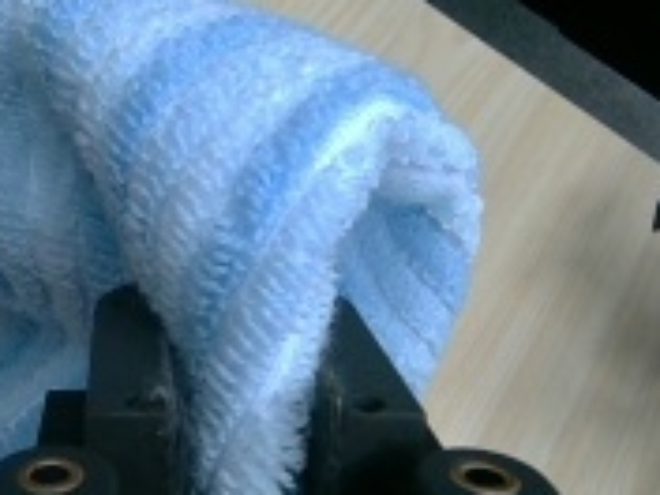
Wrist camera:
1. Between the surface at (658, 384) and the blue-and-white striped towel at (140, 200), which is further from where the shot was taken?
surface at (658, 384)
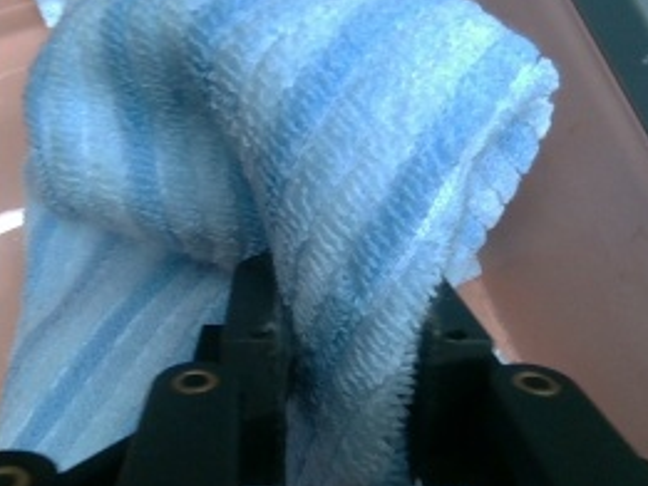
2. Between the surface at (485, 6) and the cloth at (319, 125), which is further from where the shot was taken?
surface at (485, 6)
